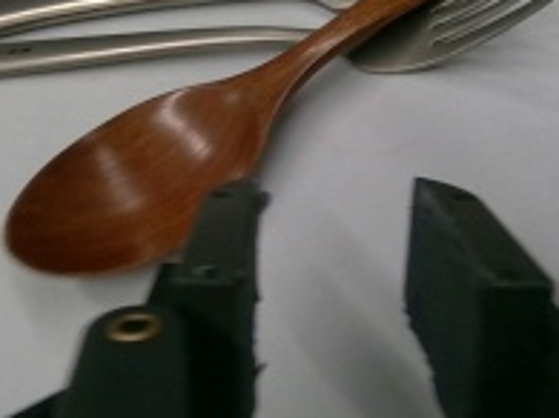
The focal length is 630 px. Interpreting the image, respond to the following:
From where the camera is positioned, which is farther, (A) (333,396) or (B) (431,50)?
(B) (431,50)

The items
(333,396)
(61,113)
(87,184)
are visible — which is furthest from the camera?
(61,113)

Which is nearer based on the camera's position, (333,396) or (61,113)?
(333,396)

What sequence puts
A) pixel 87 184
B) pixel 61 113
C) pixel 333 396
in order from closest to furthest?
pixel 333 396 → pixel 87 184 → pixel 61 113

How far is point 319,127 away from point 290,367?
6.1 cm

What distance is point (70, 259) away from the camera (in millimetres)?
137

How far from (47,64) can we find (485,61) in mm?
125

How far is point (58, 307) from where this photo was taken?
5.77 inches

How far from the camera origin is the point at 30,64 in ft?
0.606

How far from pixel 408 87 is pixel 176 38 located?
2.65 inches

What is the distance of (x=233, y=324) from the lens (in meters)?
0.073

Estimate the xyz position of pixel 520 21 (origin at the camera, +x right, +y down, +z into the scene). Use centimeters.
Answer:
(6.3, -4.9, 16.1)

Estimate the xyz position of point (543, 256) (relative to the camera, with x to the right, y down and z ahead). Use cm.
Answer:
(5.5, 1.0, 13.2)

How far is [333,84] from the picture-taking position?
0.164 meters

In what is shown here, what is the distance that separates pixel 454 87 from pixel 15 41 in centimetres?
13.3

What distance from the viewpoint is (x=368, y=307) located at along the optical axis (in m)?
0.133

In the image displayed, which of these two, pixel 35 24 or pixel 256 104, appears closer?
pixel 256 104

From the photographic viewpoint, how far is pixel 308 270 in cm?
14.0

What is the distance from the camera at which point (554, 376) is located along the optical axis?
6.6 centimetres

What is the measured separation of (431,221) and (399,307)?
0.050 meters

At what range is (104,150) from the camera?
0.498ft

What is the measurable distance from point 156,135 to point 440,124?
6.9 centimetres

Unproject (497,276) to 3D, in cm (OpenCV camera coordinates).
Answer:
(2.4, 0.7, 6.9)
